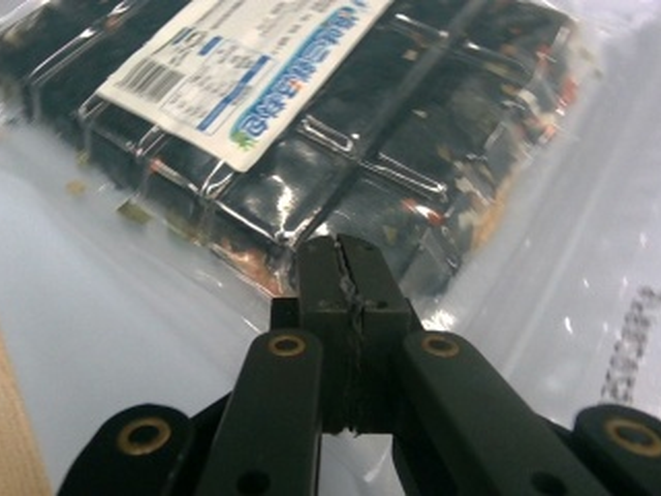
With pixel (461, 383) set to zero depth, pixel (457, 319) sits at 3 inches.
The camera sees pixel (23, 145) at a depth of 6 inches.
Between pixel (457, 319) and pixel (525, 79), the distance is 3 inches.
Pixel (525, 79) has a depth from the camera of 6 inches.
Measured from the camera, pixel (432, 242) is 5 inches away.
Pixel (176, 244) sits 5 inches from the camera.
Looking through the camera, pixel (201, 354) is about 5 inches away.
Measured point to point, pixel (461, 383) and pixel (201, 354) are 3 inches apart.
